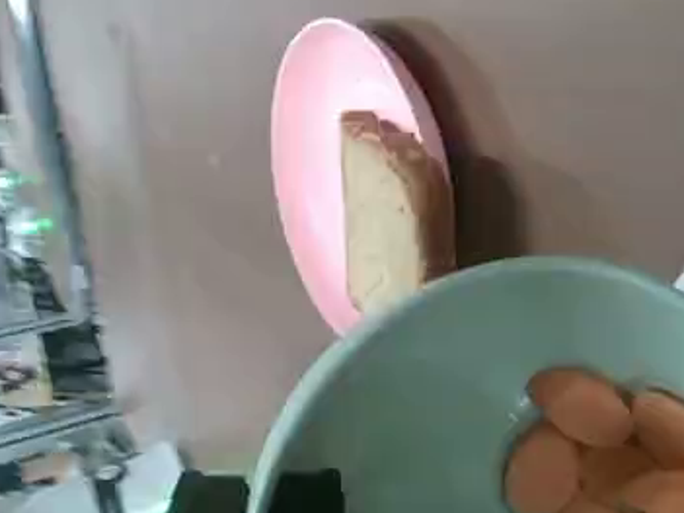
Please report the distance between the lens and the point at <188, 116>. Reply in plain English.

Approximately 798 millimeters.

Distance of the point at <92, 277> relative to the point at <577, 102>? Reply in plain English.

Looks like 1698 millimeters.

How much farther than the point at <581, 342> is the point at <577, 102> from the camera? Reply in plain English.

142 millimeters more distance.

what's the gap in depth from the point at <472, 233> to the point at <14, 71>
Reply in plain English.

Just about 2058 millimeters.

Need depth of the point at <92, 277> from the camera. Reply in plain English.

Looks like 1845 millimeters.

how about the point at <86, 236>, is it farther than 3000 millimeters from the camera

no

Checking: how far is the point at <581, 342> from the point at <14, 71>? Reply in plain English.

Roughly 2627 millimeters in a straight line.

